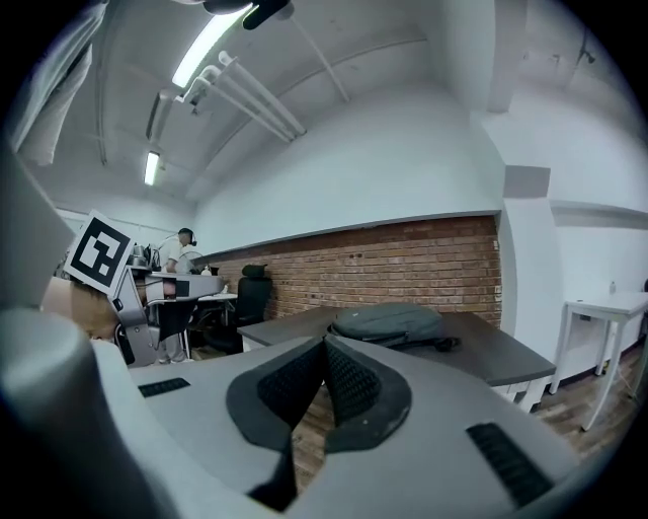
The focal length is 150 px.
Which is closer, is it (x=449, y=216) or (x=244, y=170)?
(x=449, y=216)

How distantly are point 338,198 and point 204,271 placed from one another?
190.9 centimetres

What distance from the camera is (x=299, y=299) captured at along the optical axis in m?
1.509

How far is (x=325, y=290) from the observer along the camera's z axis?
1.372 m

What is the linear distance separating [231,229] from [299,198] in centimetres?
141.2

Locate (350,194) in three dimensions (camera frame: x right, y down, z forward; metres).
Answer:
(0.220, -0.555, 1.197)

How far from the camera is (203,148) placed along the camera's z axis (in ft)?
6.757

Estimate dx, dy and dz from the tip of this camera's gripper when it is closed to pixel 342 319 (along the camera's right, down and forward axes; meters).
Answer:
(0.080, 0.179, 0.474)

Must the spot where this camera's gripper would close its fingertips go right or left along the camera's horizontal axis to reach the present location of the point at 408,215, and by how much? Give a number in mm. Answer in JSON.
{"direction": "right", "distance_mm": 589}

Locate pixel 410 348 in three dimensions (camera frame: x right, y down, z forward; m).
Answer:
(0.300, 0.303, 0.449)

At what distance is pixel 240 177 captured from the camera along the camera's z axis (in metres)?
2.291

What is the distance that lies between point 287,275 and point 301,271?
0.202 meters

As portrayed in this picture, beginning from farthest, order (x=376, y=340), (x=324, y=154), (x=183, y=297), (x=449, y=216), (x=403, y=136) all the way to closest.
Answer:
(x=324, y=154) > (x=403, y=136) > (x=449, y=216) > (x=376, y=340) > (x=183, y=297)

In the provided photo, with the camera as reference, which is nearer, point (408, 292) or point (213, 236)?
point (408, 292)

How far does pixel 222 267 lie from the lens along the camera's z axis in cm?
248.9

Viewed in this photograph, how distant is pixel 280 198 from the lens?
163.5cm

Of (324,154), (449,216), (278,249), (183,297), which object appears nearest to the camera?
(183,297)

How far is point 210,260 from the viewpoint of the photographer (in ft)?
9.402

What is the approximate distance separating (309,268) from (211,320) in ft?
4.496

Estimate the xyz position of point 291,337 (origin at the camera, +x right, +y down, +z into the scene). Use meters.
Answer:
(-0.144, 0.330, 0.617)

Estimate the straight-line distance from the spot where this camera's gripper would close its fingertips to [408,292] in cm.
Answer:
111.9

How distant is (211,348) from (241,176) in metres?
2.766

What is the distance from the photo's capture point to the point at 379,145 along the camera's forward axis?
1104 millimetres

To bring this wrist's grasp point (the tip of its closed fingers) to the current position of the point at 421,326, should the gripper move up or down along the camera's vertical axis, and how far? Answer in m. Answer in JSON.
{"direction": "down", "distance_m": 0.173}

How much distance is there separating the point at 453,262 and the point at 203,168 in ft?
14.335

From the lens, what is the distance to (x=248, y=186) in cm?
207.8

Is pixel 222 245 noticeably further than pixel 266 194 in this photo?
Yes
